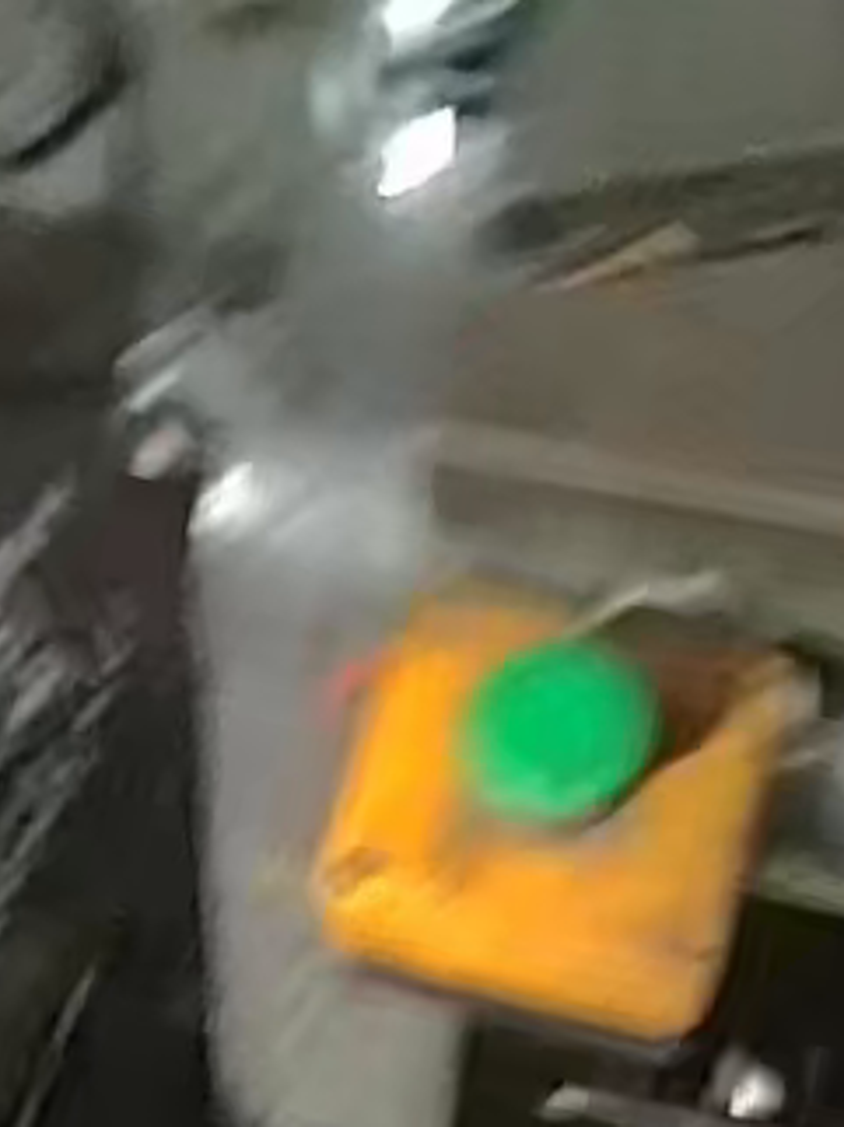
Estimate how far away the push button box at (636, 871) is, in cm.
40.0
